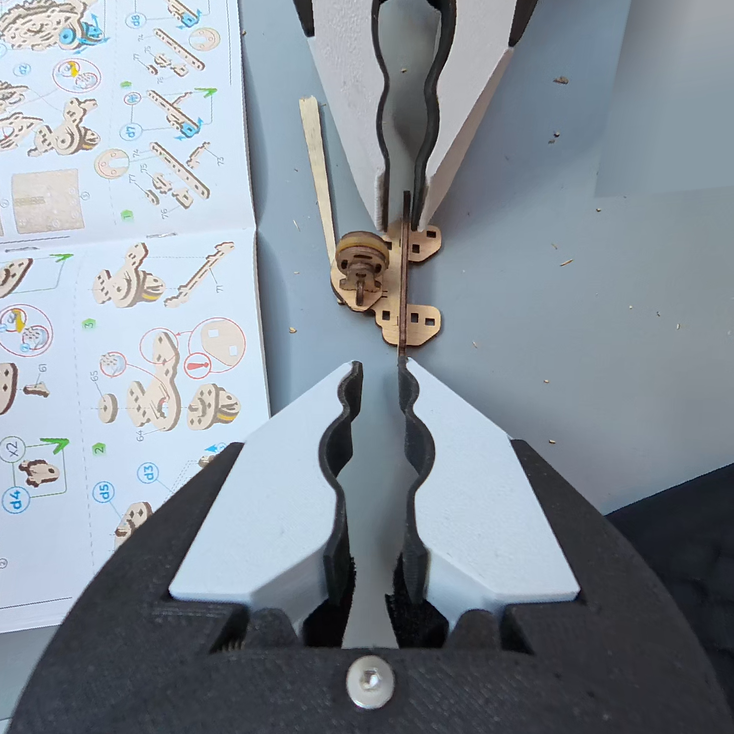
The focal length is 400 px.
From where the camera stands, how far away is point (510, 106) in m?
0.21

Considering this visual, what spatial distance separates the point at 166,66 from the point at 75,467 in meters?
0.19

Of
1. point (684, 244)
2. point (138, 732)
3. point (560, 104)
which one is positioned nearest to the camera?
point (138, 732)

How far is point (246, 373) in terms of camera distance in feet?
0.53

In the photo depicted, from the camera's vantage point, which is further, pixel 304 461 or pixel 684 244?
pixel 684 244

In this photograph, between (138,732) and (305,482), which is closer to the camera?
(138,732)

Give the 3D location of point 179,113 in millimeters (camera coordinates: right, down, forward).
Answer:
(-86, -114, 200)

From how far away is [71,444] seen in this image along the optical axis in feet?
0.52

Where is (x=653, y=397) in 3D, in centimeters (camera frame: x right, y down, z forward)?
(12.3, 1.4, 16.8)

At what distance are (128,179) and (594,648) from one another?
22.8 cm

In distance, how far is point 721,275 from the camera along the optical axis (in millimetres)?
183

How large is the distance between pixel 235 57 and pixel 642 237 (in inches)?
8.35

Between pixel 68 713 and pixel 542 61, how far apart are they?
0.29 meters

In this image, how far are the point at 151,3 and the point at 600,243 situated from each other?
0.25 metres

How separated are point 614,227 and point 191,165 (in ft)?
0.64

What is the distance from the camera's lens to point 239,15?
0.22m

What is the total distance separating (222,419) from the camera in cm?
16.0

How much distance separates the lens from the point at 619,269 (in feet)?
0.60

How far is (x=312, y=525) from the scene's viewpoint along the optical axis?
0.07 metres

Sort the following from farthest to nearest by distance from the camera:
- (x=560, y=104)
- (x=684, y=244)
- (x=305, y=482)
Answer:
(x=560, y=104)
(x=684, y=244)
(x=305, y=482)

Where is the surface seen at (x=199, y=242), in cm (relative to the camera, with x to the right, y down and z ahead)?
(-7.2, -5.2, 18.4)

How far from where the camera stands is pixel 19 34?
0.712 ft
